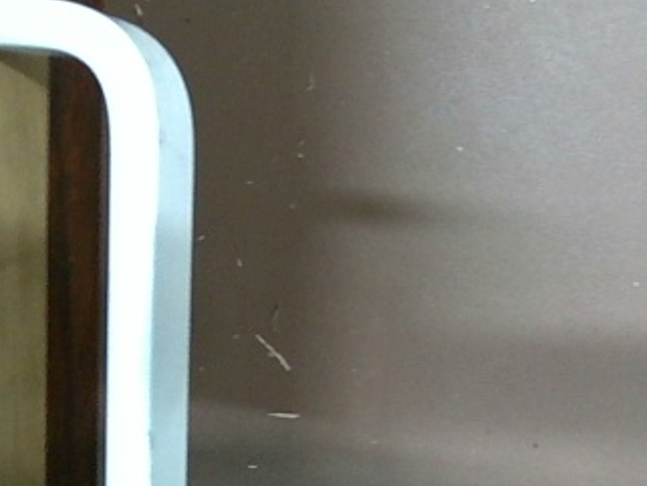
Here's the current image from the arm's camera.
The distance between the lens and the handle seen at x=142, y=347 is 0.113 m.
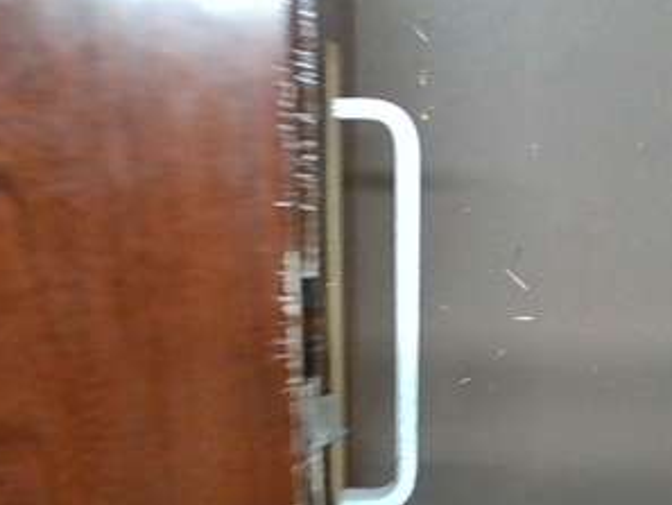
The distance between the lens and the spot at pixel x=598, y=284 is 0.483 m.
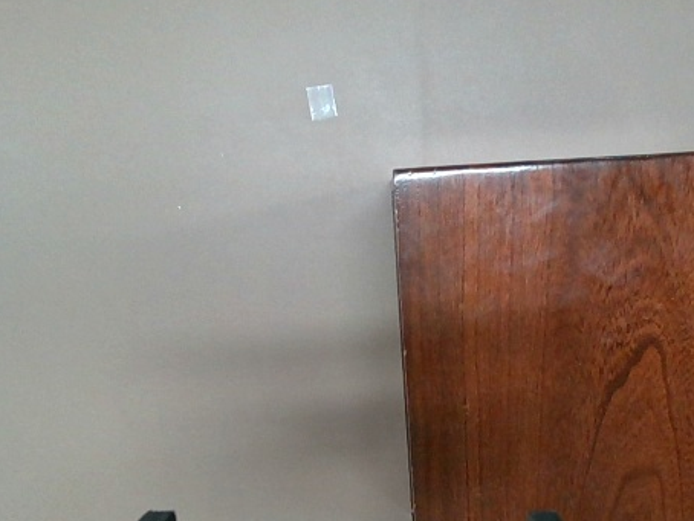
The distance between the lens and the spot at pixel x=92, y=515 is 0.608 m.
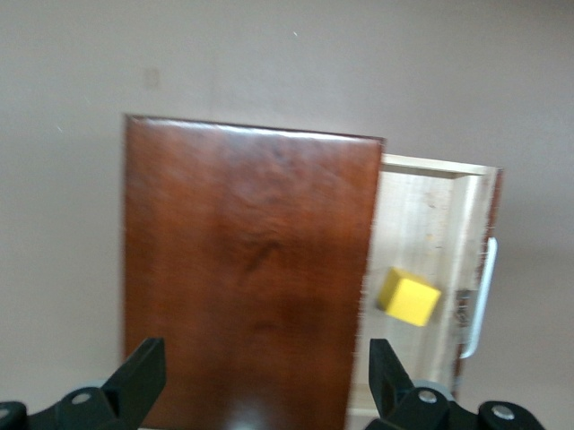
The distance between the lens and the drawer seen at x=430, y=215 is 0.442 m.
